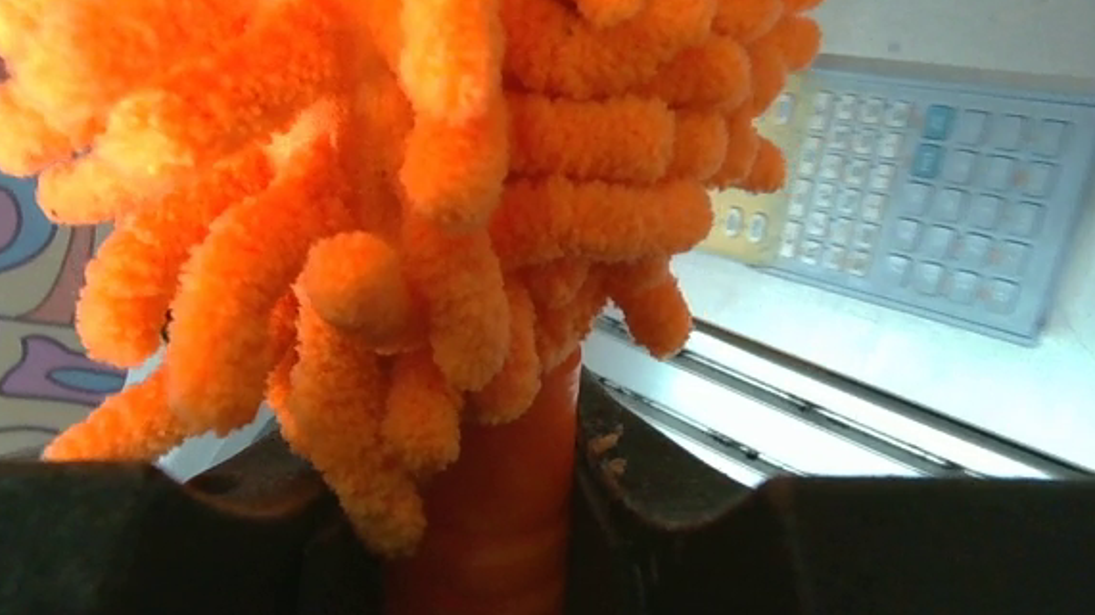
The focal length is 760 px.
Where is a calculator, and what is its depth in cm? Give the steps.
Position in the image: (931, 202)
Endpoints: (873, 302), (938, 71)
Size in the image = sqrt((938 - 873)^2 + (302 - 71)^2) = 240 px
Real size ≈ 8.3 cm
Depth = focal length * real size / size in the image = 760 * 8.3 / 240 = 26.3 cm
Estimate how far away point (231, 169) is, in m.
0.073
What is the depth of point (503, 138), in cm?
6.4
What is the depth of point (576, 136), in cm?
7.2
